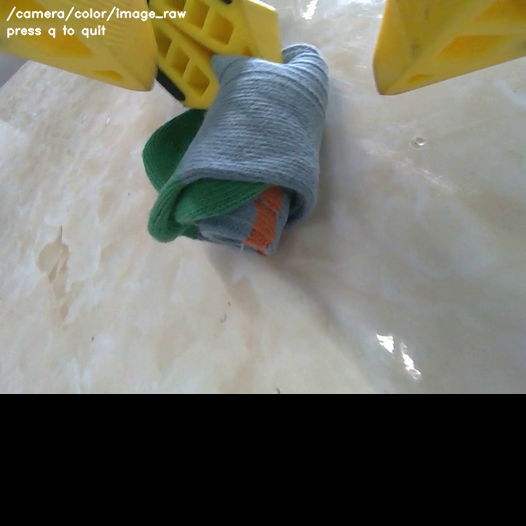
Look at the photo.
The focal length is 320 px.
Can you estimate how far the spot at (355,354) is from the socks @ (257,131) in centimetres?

7.8 centimeters

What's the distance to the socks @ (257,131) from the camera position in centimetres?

10.7 centimeters

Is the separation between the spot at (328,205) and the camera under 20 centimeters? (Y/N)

Y

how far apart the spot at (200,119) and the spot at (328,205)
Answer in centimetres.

8.0 centimeters

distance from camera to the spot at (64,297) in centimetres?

19.0 centimeters

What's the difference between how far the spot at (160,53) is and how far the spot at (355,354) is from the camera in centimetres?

4.7 centimeters

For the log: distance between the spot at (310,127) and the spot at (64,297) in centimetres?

17.6 centimeters

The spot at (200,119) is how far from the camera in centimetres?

16.6 centimeters

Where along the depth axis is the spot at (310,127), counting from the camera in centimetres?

11.8 centimeters

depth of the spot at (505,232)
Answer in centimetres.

9.8 centimeters

